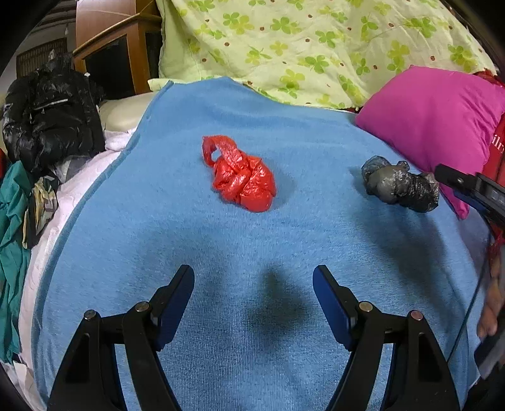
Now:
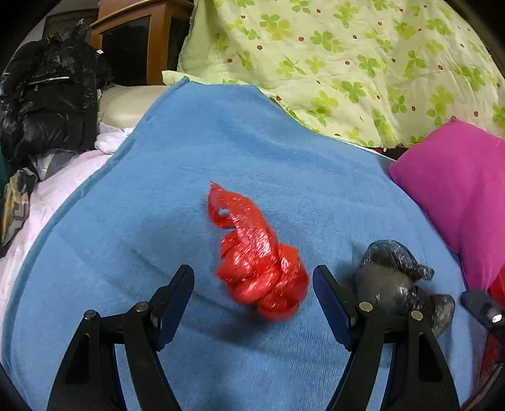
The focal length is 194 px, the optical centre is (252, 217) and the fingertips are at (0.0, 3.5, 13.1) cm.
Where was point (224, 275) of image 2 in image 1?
[217, 184]
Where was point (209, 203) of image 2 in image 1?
[204, 152]
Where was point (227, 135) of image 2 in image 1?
[211, 117]
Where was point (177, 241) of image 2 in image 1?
[184, 181]
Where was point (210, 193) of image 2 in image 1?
[203, 144]
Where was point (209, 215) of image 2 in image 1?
[205, 161]
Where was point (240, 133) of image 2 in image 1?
[221, 113]
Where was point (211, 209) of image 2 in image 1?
[206, 156]
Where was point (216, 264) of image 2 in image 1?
[212, 183]
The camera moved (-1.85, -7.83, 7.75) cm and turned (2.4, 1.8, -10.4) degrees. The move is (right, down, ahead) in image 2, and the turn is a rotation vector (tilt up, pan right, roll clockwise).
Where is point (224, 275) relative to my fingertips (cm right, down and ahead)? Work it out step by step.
In image 1: (217, 184)
Lens distortion: small
With the camera's turn undone = (217, 184) rotated by (-2.4, -1.8, 10.4) degrees = (217, 186)
Disparity in y = 186 - 275 = -89 px
Pixels from centre = 186 - 217 = -31 px
Depth = (focal length * move down - pixels from centre * move ahead) / disparity = (194 * (-7.83) - (-31) * 7.75) / (-89) = (-1519.02 - (-240.25)) / (-89) = -1278.77 / (-89) = 14.4 cm
Right of the camera ≈ -2.2 cm
Down from the camera ≈ 4.5 cm
Offset = (right, down, depth) - fingertips = (-2.2, 4.5, 14.4) - (0.0, 3.5, 13.1) = (-2.2, 1.0, 1.3) cm
Between the fingers? maybe
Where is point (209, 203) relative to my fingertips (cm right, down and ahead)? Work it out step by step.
In image 1: (204, 152)
Lens distortion: too large to triangulate
Depth by eye ≈ 18.4 cm
Right of the camera = (x - centre x) * depth / focal length = (209 - 252) * 18.4 / 194 = -4.1 cm
Down from the camera = (y - centre y) * depth / focal length = (203 - 217) * 18.4 / 194 = -1.3 cm
Offset = (right, down, depth) - fingertips = (-4.1, -1.3, 18.4) - (0.0, 3.5, 13.1) = (-4.1, -4.8, 5.3) cm
Between the fingers? no
